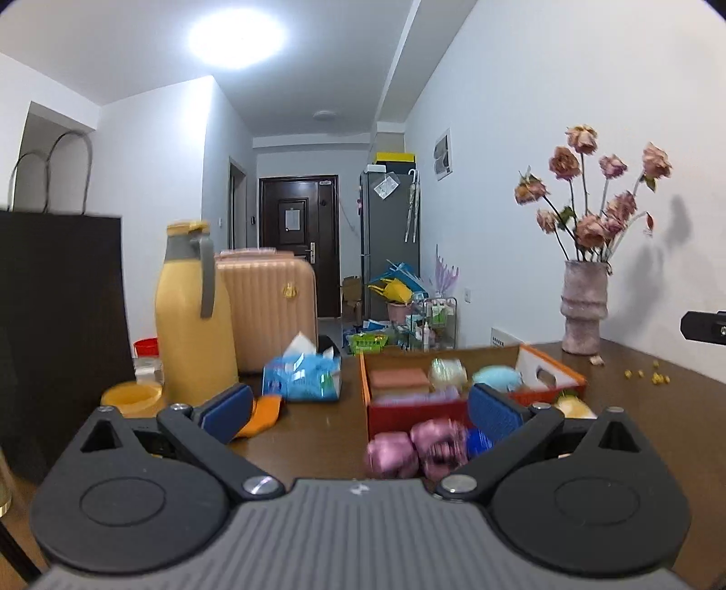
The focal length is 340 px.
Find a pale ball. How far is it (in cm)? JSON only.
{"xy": [448, 373], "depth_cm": 56.3}
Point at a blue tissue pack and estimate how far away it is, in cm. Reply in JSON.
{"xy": [301, 376], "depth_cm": 56.0}
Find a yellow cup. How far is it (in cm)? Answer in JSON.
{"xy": [131, 394], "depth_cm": 39.5}
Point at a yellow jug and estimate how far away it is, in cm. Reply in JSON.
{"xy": [193, 312], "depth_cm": 48.4}
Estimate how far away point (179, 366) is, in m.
0.490
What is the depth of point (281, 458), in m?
0.392
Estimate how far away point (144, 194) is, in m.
2.516
